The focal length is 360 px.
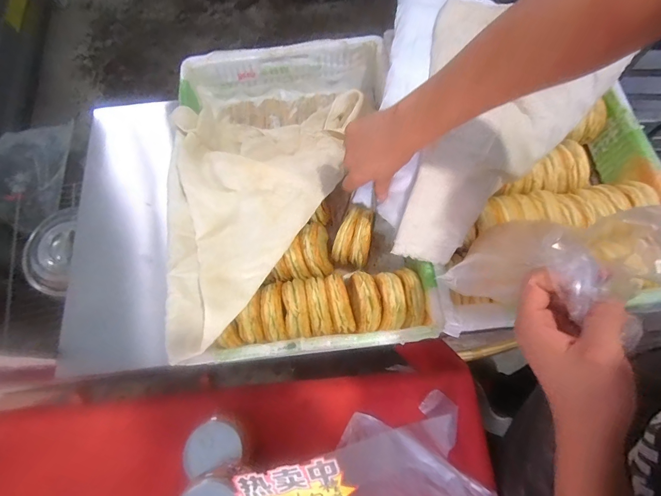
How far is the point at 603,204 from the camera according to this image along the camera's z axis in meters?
0.61

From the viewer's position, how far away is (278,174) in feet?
1.94

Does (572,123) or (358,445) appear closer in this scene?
(572,123)

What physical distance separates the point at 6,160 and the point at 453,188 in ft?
5.96

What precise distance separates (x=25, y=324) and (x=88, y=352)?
728 mm

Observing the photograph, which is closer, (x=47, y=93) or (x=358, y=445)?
(x=358, y=445)

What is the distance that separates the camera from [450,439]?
0.67m

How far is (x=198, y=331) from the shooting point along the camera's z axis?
54.3cm

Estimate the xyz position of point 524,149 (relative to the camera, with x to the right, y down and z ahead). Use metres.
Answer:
(0.294, -0.149, 0.544)

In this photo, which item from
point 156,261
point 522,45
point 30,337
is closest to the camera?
point 522,45

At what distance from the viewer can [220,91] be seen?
792 mm

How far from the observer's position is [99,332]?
71.1cm

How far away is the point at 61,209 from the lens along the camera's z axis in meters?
1.25

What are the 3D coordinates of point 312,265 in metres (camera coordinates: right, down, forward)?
(-0.031, 0.030, 0.610)

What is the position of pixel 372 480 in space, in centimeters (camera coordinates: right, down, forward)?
(7.6, 42.6, 66.1)

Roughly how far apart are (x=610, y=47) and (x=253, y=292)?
0.49 metres

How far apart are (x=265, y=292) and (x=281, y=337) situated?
0.253 feet

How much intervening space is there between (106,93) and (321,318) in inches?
74.31

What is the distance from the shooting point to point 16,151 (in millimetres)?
1523

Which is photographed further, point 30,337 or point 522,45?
point 30,337

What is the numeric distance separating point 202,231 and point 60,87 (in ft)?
6.65

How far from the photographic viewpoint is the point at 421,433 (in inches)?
26.66

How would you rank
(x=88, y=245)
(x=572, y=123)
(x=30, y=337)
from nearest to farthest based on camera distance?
(x=572, y=123) → (x=88, y=245) → (x=30, y=337)
